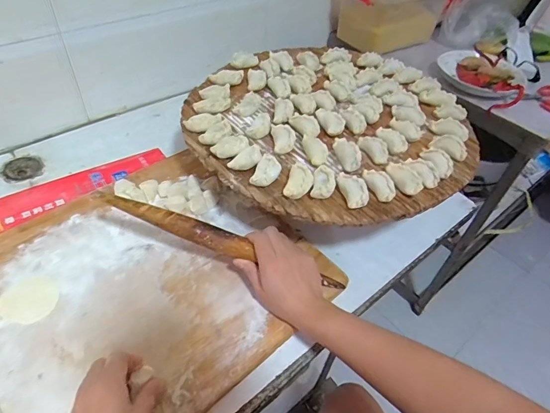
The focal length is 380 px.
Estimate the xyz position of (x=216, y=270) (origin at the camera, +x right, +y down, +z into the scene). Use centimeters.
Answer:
(-8.0, 8.8, 52.4)

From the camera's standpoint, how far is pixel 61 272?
0.493 metres

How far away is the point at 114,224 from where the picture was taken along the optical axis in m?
0.558

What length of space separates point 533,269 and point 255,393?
1364 millimetres

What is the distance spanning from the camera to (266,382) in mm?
453

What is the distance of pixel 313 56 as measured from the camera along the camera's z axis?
0.739 m

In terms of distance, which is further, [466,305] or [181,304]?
[466,305]

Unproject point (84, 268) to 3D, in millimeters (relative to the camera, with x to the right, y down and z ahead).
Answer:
(-250, 82, 502)

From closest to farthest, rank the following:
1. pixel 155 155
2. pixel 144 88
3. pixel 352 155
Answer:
pixel 352 155 < pixel 155 155 < pixel 144 88

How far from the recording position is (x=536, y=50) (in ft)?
3.468

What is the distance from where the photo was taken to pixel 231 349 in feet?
1.472

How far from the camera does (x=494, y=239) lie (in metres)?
1.390

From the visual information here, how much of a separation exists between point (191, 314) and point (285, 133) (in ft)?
0.914

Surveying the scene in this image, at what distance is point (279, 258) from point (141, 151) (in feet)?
1.324

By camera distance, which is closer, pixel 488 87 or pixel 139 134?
pixel 139 134

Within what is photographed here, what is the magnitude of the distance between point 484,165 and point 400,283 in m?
0.524

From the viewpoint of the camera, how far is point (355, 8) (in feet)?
3.125

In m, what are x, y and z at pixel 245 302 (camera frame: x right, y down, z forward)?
(-0.038, 0.123, 0.491)

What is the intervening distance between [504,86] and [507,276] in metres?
0.847

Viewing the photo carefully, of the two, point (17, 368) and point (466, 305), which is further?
point (466, 305)

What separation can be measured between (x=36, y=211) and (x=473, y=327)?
1421mm

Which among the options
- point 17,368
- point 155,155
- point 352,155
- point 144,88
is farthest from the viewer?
point 144,88

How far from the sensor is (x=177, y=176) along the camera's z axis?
63.8 centimetres
